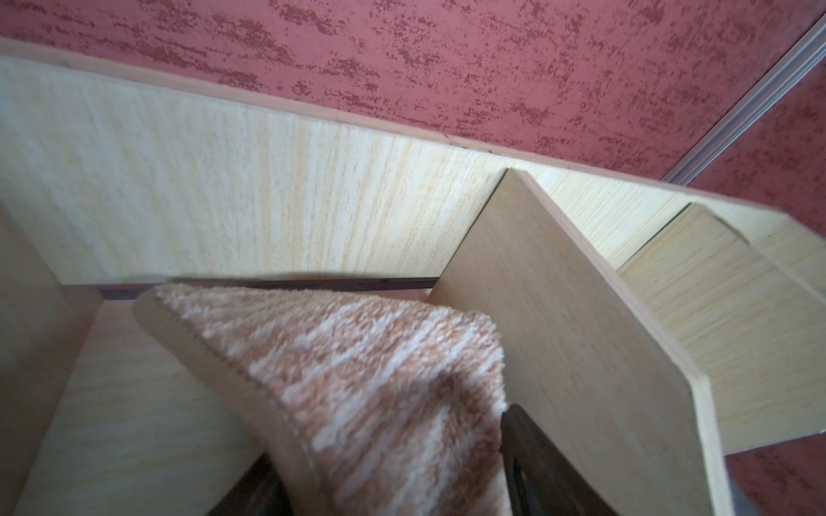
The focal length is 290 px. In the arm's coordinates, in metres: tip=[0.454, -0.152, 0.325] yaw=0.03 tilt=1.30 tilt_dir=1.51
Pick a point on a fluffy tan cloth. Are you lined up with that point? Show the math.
Fluffy tan cloth: pixel (383, 373)
Where the gripper would land if lowered straight down: (410, 419)
Offset right in the image ≈ -0.015 m
Offset up in the image ≈ 0.004 m
Image right, in the arm's axes = (cos(yaw), sin(yaw)) = (cos(0.03), sin(0.03)) = (1.000, 0.030)
Image up, in the arm's axes = (-sin(yaw), cos(yaw)) = (-0.030, 1.000)
Move = offset right * image right + offset up * image up = -0.015 * (1.000, 0.030) + 0.004 * (-0.030, 1.000) = (-0.015, 0.004) m
Target = tip + move = (0.454, -0.152) + (-0.015, 0.004) = (0.439, -0.148) m
Distance to move = sqrt((-0.015)^2 + 0.004^2) = 0.016 m
Lined up (within 0.02 m)? 0.016 < 0.02, so yes
